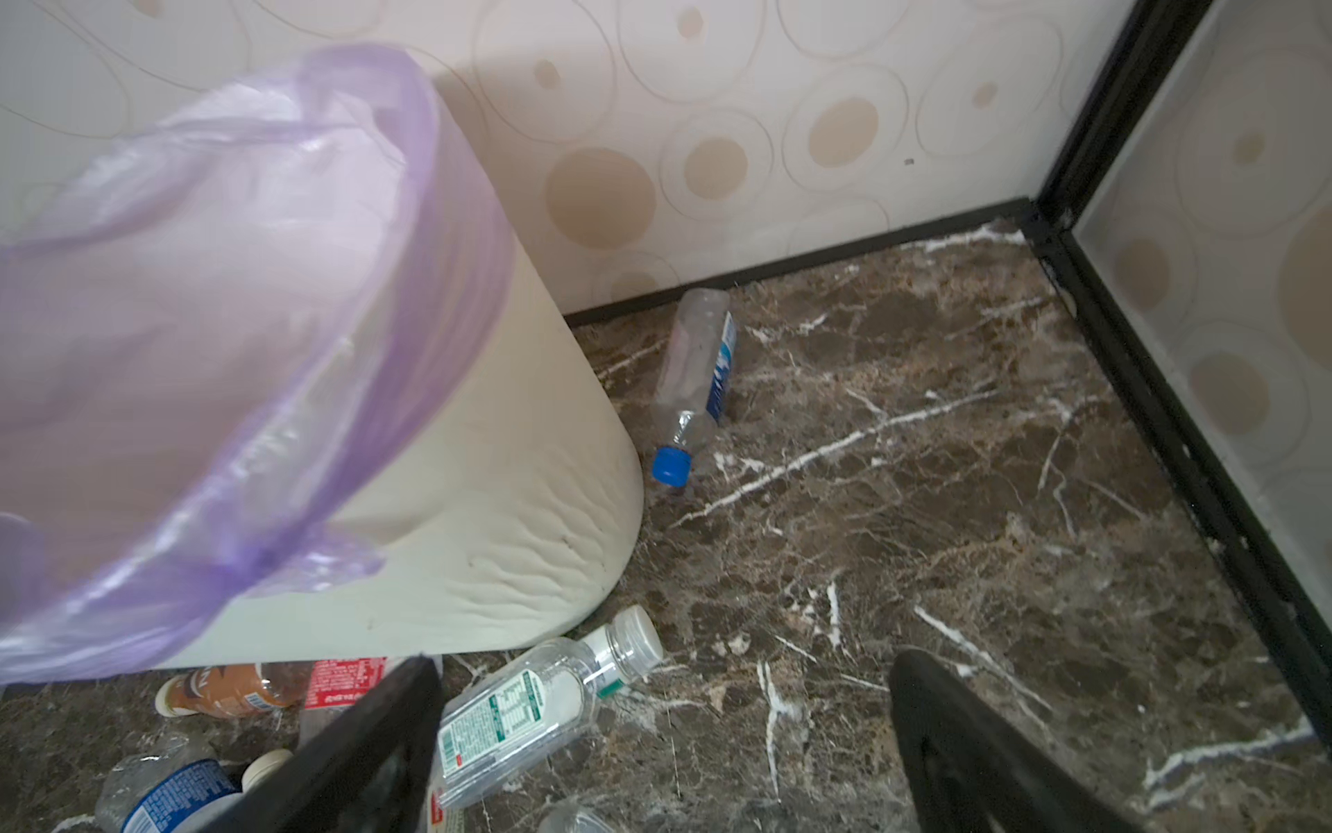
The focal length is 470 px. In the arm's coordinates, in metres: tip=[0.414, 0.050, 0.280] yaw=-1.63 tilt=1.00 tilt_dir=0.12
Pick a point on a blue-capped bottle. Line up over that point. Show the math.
Blue-capped bottle: pixel (696, 371)
Going straight down, the gripper lands at: (769, 685)
Gap right in the image ~ -0.031 m
Gap up in the image ~ 0.214 m
Image right, in the arm's axes = (cos(yaw), sin(yaw)) = (cos(-1.63), sin(-1.63)) = (-0.059, -0.998)
Image up, in the arm's axes = (-sin(yaw), cos(yaw)) = (0.998, -0.059)
Move = gap right * image right + gap up * image up = -0.031 * (-0.059, -0.998) + 0.214 * (0.998, -0.059) = (0.215, 0.018) m
Target = tip + move = (0.414, 0.050) + (0.215, 0.018) = (0.629, 0.068) m
Distance to move = sqrt(0.215**2 + 0.018**2) = 0.216 m
Lined up already (within 0.02 m)? 0.216 >= 0.02, so no
